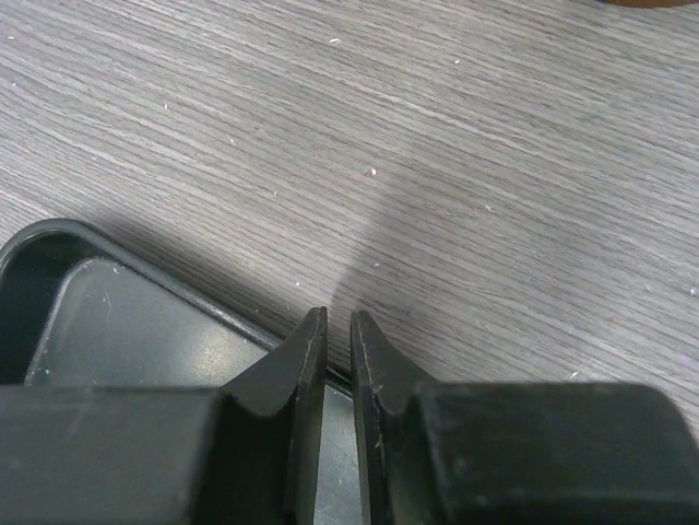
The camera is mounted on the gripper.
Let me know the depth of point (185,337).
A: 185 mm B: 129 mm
A
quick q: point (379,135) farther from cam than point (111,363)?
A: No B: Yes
A
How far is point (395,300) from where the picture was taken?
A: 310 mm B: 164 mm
B
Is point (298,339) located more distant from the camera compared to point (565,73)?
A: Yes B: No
B
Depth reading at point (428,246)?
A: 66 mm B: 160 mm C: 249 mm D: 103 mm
B
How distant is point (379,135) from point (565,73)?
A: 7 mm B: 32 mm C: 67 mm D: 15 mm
C
